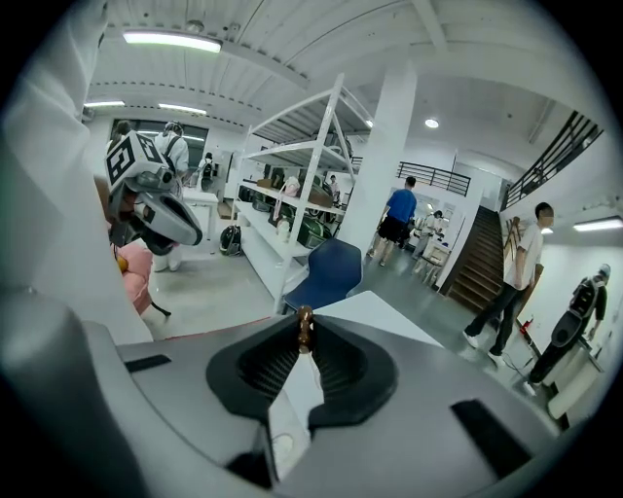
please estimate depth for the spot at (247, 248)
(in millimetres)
1975 millimetres from the camera.
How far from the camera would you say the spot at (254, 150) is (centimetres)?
Roughly 457.5 centimetres from the viewpoint.
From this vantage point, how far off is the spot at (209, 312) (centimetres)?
109.3 centimetres or so.
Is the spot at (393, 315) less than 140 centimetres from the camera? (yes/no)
yes
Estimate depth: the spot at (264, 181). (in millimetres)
It's 1587 millimetres away.
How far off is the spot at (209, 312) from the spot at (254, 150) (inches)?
Around 215.2 inches.
